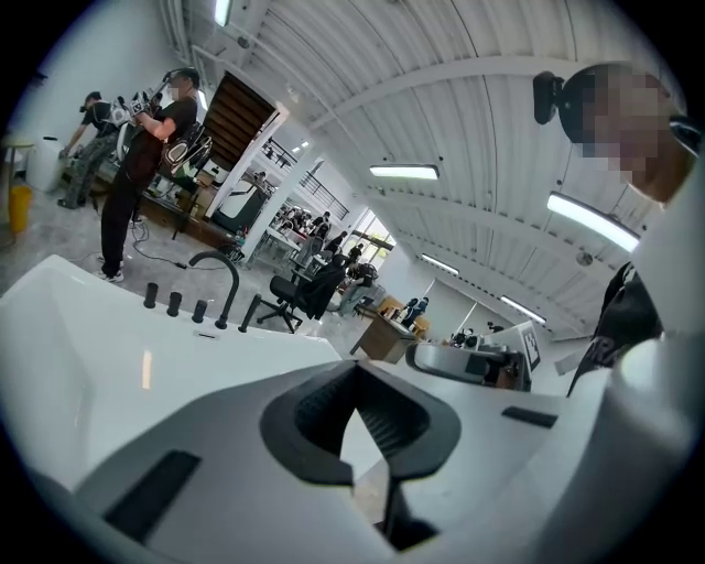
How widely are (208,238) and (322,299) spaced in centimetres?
211.7

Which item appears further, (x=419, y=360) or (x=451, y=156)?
(x=451, y=156)

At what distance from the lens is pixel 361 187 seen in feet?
10.339

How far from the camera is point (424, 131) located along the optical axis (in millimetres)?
1288

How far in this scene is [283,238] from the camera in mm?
2685

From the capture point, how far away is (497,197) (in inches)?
54.73

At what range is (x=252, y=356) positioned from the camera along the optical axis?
0.570 meters

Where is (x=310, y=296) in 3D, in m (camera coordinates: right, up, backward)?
(-0.430, -0.162, -1.617)

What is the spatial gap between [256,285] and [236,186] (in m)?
1.841

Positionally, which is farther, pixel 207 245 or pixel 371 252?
pixel 371 252

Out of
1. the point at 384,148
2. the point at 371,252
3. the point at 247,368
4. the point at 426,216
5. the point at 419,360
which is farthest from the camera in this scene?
the point at 371,252

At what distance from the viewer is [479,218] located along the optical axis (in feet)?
5.724

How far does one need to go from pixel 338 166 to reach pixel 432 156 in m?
1.747

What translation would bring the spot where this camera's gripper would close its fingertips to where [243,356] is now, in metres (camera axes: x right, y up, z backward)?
(-0.430, -0.240, -0.433)

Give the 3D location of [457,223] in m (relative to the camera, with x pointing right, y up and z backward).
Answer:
(1.689, 0.935, -2.363)

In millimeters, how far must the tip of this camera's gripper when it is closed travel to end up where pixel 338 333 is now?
2463

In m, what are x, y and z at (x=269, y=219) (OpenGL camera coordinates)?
(-1.364, 0.991, -2.450)

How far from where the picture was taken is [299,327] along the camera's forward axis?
1.933 meters

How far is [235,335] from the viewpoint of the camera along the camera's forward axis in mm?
582

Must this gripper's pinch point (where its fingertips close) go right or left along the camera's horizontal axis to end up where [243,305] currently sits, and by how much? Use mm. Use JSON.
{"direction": "left", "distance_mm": 1169}

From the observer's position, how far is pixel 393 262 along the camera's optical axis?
4025 mm

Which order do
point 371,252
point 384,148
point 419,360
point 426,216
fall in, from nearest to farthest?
1. point 419,360
2. point 384,148
3. point 426,216
4. point 371,252

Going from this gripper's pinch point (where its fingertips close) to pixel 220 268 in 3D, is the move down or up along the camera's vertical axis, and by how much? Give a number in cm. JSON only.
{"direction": "up", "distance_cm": 21.6}

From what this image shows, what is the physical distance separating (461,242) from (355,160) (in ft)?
8.055

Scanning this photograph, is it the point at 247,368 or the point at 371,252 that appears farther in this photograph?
the point at 371,252

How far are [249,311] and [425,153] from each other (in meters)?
2.261

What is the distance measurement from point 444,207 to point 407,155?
886 mm
